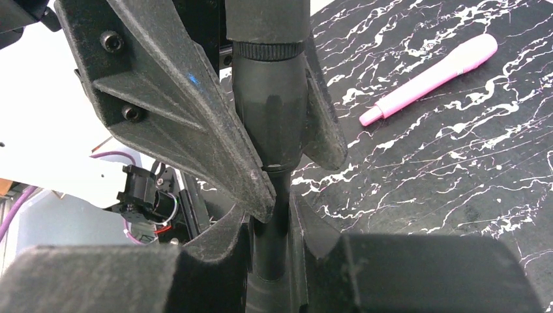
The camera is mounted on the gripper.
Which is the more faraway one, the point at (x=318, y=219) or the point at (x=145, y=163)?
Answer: The point at (x=145, y=163)
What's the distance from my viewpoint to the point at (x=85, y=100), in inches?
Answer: ~26.0 inches
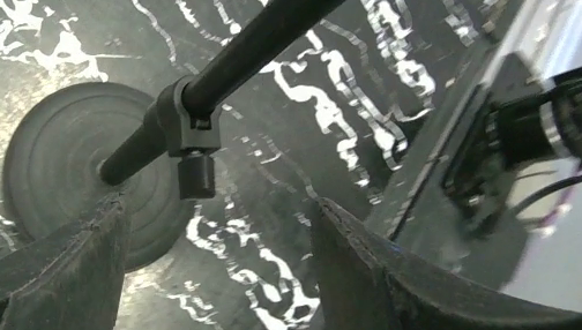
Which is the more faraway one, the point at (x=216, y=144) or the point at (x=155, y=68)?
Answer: The point at (x=155, y=68)
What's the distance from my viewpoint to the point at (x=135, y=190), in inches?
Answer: ~11.7 inches
